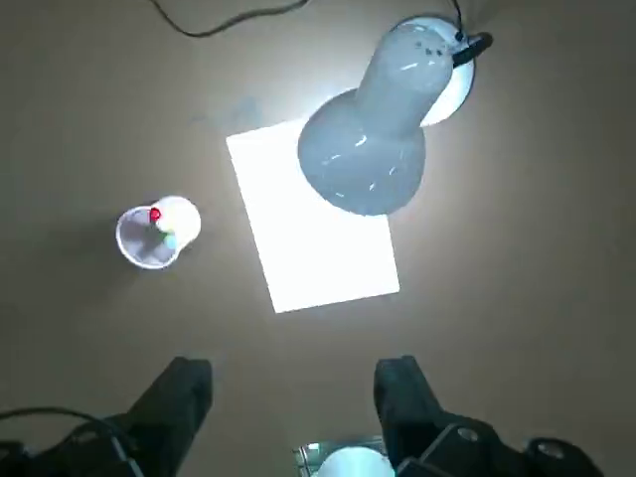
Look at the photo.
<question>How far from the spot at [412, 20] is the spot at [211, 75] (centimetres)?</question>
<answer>28.9</answer>
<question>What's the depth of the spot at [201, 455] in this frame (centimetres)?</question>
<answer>75.9</answer>
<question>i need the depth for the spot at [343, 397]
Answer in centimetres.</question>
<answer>70.3</answer>
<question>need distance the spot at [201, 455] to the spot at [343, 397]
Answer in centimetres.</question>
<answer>31.8</answer>
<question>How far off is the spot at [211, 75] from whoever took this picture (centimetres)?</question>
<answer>54.5</answer>
